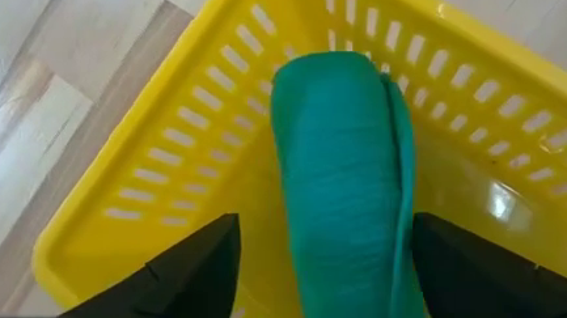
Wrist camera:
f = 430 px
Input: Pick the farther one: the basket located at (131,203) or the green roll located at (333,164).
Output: I'd go with the basket.
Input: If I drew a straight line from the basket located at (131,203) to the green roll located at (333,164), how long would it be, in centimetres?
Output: About 6.2 centimetres apart.
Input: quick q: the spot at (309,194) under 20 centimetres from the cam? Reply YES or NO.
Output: YES
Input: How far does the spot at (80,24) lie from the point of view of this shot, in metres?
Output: Approximately 0.185 metres.
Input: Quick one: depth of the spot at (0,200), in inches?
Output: Its depth is about 7.3 inches.
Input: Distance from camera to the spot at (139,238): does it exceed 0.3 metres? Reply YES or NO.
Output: NO
